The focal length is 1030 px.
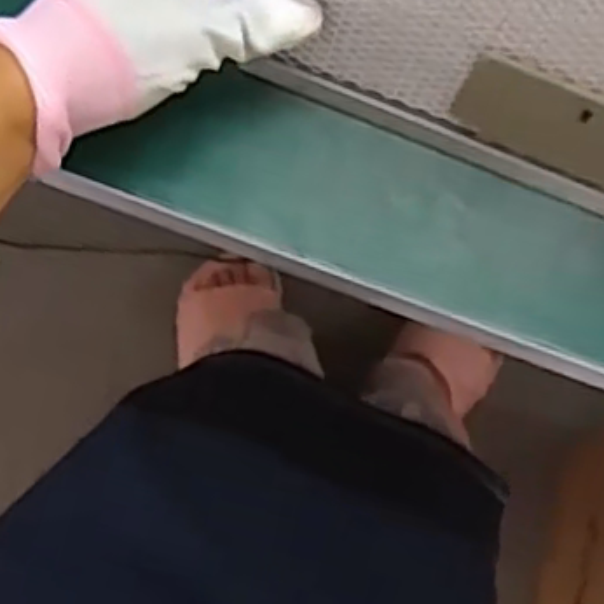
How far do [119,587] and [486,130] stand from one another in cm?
28.8

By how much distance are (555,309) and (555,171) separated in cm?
5.5

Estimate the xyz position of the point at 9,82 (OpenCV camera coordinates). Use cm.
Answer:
(-10.1, -7.6, 34.6)

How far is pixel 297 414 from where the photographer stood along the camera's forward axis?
0.61 meters

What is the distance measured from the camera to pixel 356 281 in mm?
418

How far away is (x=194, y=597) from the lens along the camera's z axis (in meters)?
0.52

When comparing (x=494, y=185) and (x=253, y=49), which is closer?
(x=253, y=49)

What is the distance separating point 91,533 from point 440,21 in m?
0.31

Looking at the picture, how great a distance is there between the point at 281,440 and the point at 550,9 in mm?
313

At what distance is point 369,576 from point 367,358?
1.907 feet

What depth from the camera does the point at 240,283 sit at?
44.51 inches

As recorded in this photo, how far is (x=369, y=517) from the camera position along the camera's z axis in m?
0.60

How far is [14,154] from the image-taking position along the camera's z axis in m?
0.35

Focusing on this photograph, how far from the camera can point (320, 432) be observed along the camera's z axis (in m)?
0.61

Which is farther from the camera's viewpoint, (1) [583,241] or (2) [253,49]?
(1) [583,241]

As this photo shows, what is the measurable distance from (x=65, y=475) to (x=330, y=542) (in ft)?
0.49

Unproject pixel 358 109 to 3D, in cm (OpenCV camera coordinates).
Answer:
(2.2, -7.8, 42.4)

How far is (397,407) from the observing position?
2.222 ft

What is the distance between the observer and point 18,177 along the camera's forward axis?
355 millimetres

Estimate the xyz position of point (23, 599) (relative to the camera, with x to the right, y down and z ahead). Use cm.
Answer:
(-14.0, 15.0, 50.5)
